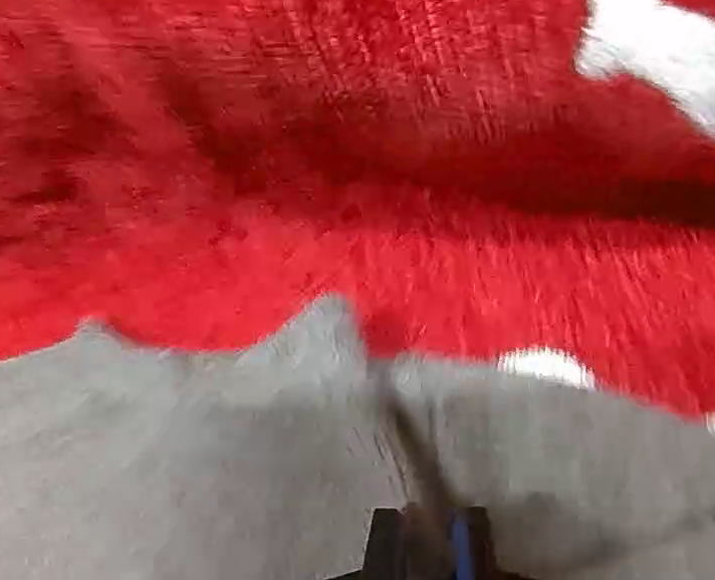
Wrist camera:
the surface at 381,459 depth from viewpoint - 15.6 centimetres
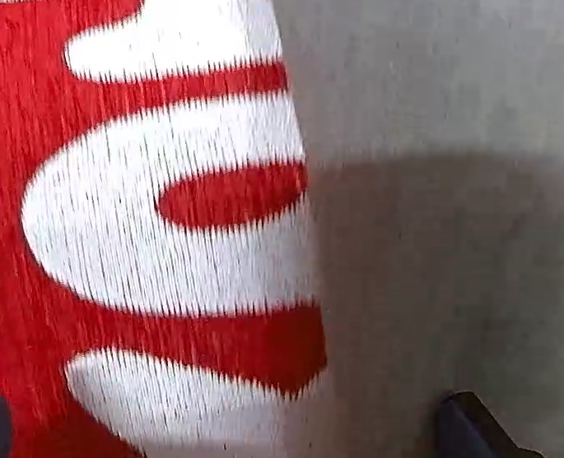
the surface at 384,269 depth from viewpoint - 13.6 centimetres
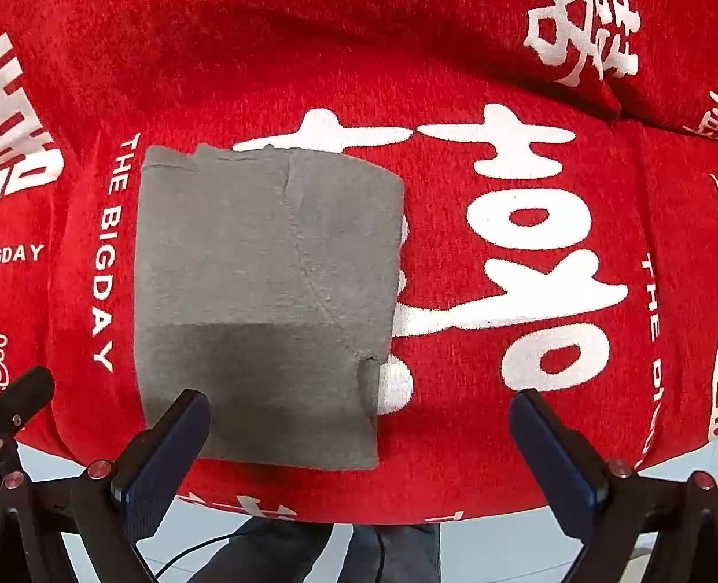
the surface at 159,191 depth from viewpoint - 27.1 centimetres
